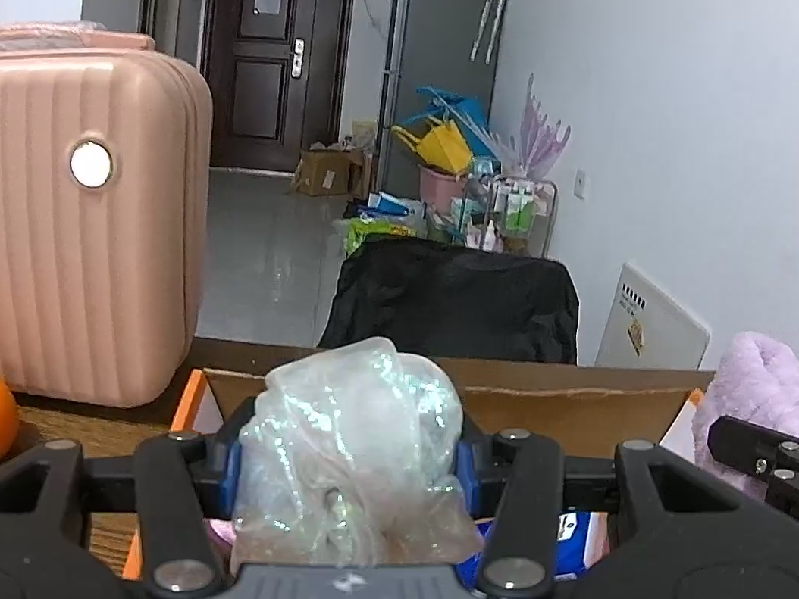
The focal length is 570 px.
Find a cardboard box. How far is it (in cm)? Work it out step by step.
Pixel: (324, 170)
Edges: (294, 172), (350, 172)
Size in the image = 350 − 294 = 56 px
True size ≈ 40.8 cm
Depth = focal length × true size / size in the image = 570 × 40.8 / 56 = 415.3 cm
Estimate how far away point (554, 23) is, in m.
1.943
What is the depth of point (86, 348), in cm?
32.6
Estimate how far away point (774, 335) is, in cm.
80.4
